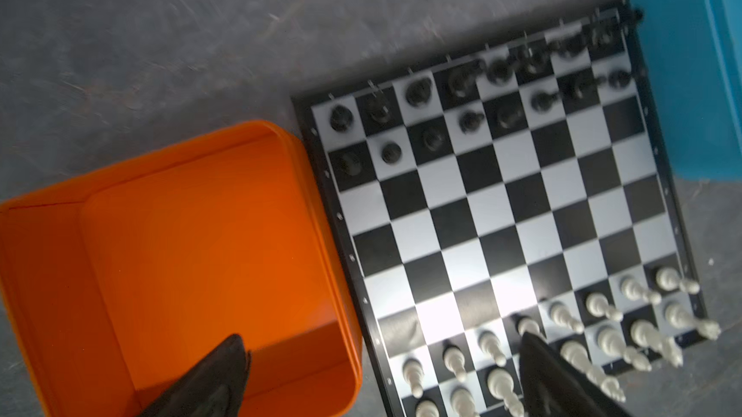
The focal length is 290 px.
| lateral gap to the orange tray located at (175,232) | 16.0 centimeters left |
| left or right the board located at (501,206) | Right |
| fingertips to the orange tray located at (175,232) along approach axis | 12.5 centimeters |
| the board located at (501,206) z-depth | 22.6 centimeters |
